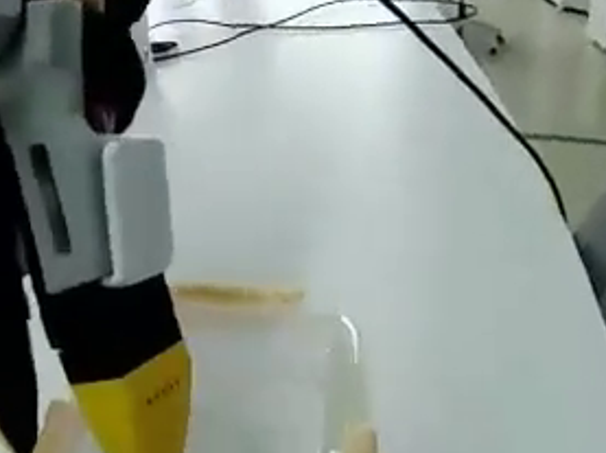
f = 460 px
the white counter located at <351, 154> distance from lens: 39.0 centimetres.
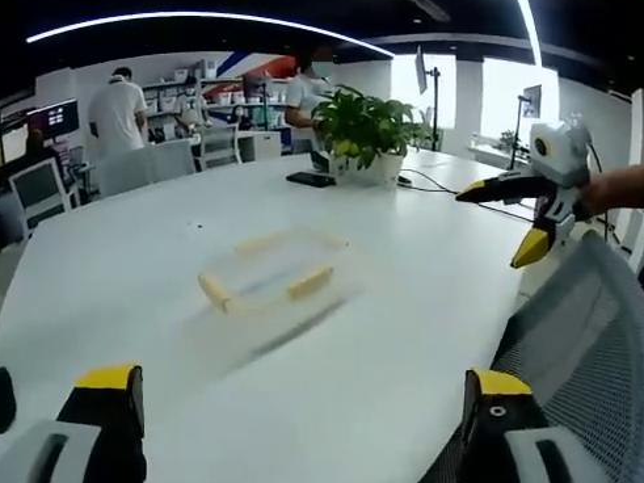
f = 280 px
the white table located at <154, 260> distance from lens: 43.9 centimetres.
